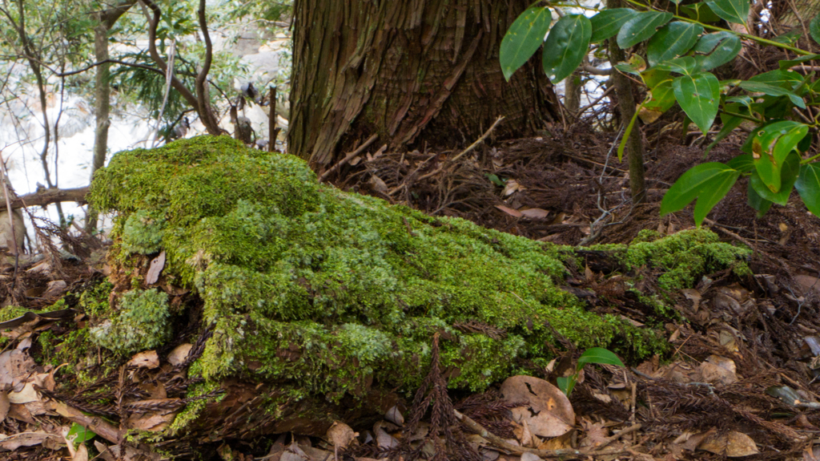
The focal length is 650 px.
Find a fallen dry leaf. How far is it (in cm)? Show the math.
Location: (540, 406)
Opposite edges: (504, 381), (570, 429)
Apparent size = sqrt((570 - 504)^2 + (429 - 381)^2) = 82 px
True size: about 8.4 cm
Depth = focal length * true size / apparent size = 650 * 8.4 / 82 = 66.6 cm
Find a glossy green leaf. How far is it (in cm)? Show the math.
Location: (699, 188)
Opposite edges: (661, 211), (737, 170)
Apparent size = sqrt((737 - 661)^2 + (211 - 170)^2) = 86 px
True size: about 8.8 cm
Depth = focal length * true size / apparent size = 650 * 8.8 / 86 = 66.5 cm
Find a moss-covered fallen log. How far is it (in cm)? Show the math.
Location: (345, 280)
Opposite edges: (114, 250), (739, 270)
Apparent size = sqrt((739 - 114)^2 + (270 - 250)^2) = 625 px
True size: about 69.9 cm
Depth = focal length * true size / apparent size = 650 * 69.9 / 625 = 72.7 cm
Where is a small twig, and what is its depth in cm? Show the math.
Location: (536, 451)
Opposite edges: (456, 417), (623, 451)
Apparent size = sqrt((623 - 456)^2 + (451 - 417)^2) = 170 px
True size: about 16.6 cm
Depth = focal length * true size / apparent size = 650 * 16.6 / 170 = 63.5 cm
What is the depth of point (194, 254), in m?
0.671
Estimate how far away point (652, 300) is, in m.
0.839
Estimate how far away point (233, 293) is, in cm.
61.7
